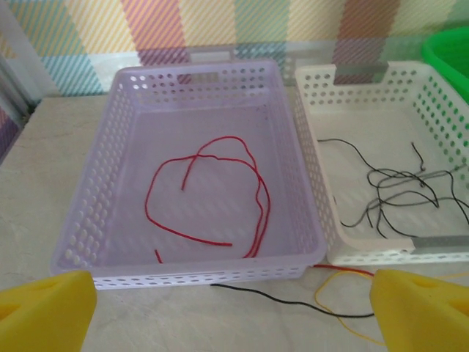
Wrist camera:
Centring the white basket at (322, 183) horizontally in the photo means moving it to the left.
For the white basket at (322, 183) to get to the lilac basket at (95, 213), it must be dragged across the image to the left.
